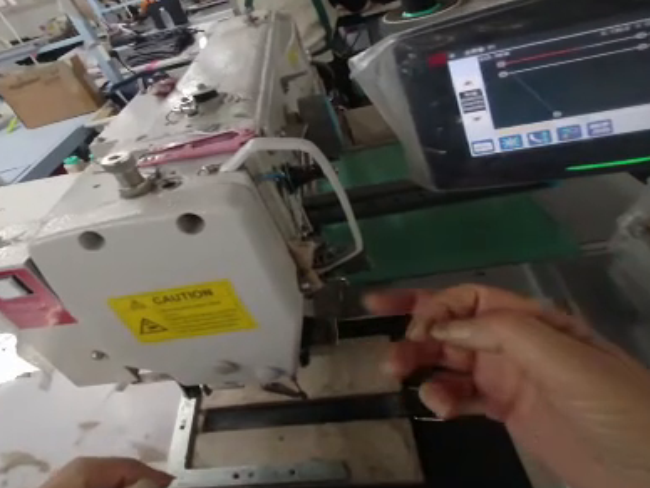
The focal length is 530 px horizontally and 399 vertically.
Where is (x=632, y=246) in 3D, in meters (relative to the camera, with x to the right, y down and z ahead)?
(0.224, -0.003, 0.455)

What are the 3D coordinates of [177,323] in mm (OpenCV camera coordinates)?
(-73, 50, 263)

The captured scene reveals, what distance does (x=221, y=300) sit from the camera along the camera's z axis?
0.253 metres

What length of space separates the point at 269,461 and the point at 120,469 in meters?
0.137

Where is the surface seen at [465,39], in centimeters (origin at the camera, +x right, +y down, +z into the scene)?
(7.7, -15.3, 29.5)

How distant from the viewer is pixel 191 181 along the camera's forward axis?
244 millimetres

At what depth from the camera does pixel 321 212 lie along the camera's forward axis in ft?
1.911

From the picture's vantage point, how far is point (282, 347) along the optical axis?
27.9 cm

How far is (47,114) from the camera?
1795mm

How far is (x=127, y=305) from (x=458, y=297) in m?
0.154

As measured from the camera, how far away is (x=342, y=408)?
40.6cm

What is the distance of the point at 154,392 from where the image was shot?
451 mm

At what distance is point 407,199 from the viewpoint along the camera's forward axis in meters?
0.573

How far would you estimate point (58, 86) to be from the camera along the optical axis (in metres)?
1.709
